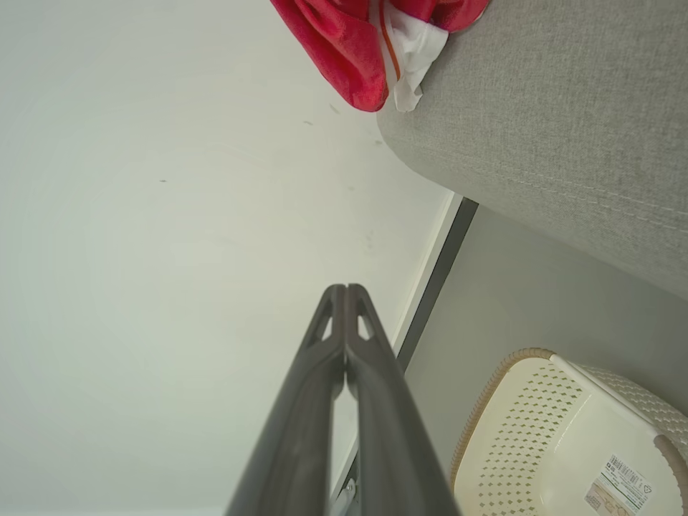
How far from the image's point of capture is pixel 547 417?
451 mm

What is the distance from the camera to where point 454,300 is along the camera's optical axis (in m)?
0.75

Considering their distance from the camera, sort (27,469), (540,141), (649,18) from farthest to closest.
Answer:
(27,469) > (540,141) > (649,18)

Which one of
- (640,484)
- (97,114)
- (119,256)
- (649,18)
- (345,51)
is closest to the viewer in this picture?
(649,18)

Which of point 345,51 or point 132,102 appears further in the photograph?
point 132,102

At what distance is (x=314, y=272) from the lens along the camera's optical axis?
0.71 meters

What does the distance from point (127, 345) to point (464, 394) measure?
0.70 meters

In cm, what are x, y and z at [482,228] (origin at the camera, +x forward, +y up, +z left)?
(69.0, 5.9, -28.1)

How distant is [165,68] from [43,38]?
0.518 ft

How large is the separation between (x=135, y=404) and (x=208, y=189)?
1.758 feet

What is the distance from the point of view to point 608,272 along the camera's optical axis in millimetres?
443

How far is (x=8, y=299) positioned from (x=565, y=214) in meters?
0.85

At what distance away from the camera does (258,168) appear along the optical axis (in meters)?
0.61

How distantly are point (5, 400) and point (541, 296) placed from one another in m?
1.07

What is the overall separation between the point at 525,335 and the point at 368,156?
41.6cm

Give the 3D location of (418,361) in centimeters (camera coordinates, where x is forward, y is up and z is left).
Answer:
(83.6, -25.8, -18.7)

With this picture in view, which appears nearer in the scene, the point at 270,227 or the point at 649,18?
the point at 649,18

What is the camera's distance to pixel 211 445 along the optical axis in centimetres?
86.4

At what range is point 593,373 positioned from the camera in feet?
1.14

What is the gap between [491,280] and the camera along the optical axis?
2.155 ft

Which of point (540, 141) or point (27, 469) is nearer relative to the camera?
point (540, 141)

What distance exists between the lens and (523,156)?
0.21 meters

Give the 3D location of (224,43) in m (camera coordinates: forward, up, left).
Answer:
(0.531, 0.315, 0.175)
